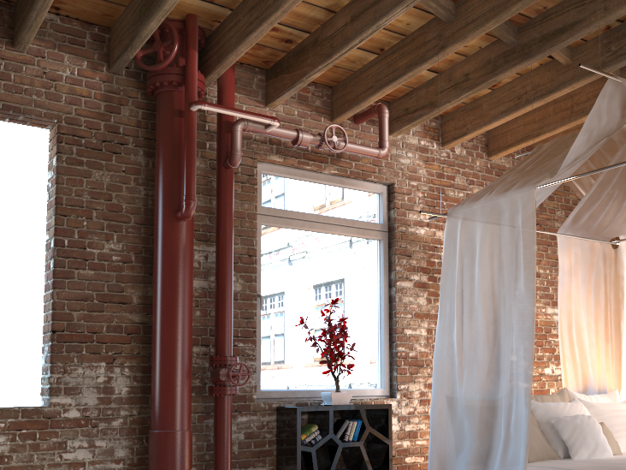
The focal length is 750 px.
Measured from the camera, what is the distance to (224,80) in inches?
215

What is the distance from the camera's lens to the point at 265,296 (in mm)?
5697

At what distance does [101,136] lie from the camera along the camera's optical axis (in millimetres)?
5160

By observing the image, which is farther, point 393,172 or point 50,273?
point 393,172

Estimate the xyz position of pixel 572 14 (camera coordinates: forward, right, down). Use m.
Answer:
(4.91, 1.66, -1.41)

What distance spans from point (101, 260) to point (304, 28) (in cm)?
207

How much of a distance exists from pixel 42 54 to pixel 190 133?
1.05 metres

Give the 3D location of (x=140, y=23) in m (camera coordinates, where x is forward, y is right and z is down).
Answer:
(4.78, -1.03, -1.25)

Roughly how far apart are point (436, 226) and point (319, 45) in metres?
2.06

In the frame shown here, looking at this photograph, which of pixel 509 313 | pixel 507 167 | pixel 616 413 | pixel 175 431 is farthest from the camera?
pixel 507 167

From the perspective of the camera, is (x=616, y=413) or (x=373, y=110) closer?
(x=616, y=413)

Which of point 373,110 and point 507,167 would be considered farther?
point 507,167

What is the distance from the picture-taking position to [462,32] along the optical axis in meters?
4.93

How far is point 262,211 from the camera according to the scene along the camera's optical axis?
19.0ft

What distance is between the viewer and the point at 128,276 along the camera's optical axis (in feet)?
16.7

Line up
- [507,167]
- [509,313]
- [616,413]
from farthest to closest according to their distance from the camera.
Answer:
[507,167] > [616,413] > [509,313]

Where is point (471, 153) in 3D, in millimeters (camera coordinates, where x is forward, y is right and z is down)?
(6970, 1457, -745)

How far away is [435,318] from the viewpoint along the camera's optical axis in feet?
21.1

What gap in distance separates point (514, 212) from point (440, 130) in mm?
2554

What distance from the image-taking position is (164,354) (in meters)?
4.82

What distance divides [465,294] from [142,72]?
269cm

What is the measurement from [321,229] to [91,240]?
1812 millimetres

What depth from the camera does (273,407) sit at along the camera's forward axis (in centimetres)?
546
